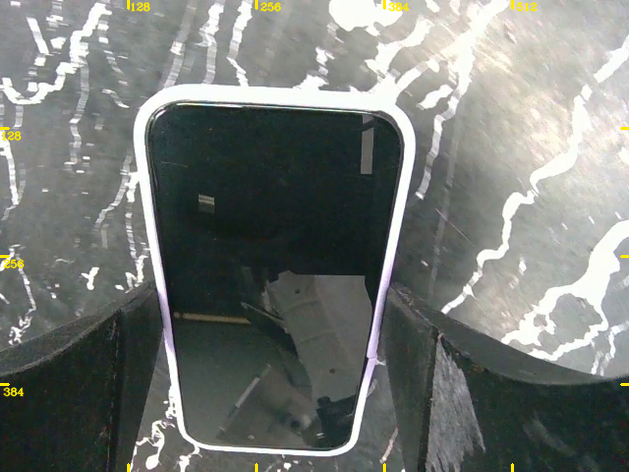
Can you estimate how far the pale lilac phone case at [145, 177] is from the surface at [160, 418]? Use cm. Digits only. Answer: 19.1
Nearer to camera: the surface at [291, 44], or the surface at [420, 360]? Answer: surface at [420, 360]
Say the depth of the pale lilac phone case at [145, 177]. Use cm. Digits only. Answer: 11.7
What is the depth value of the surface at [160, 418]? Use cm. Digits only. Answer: 25.2
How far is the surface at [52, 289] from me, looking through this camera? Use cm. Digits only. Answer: 24.8
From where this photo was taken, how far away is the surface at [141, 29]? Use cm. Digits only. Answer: 18.7
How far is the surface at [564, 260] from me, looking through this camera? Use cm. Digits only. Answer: 16.5
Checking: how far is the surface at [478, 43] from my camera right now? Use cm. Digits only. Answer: 15.3
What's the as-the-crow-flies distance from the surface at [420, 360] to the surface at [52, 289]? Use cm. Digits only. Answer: 23.4
